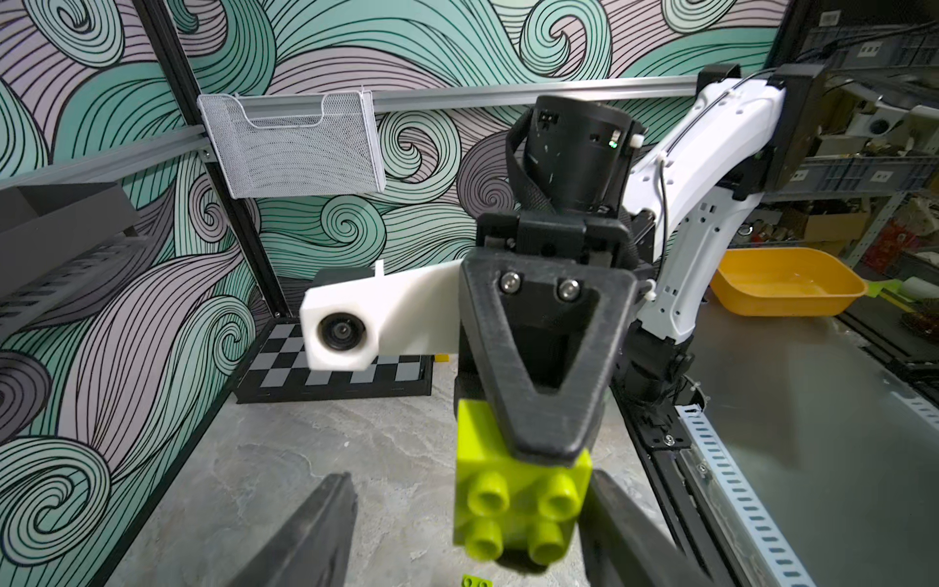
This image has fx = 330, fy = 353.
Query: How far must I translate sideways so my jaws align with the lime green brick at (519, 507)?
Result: Right by 1.4 centimeters.
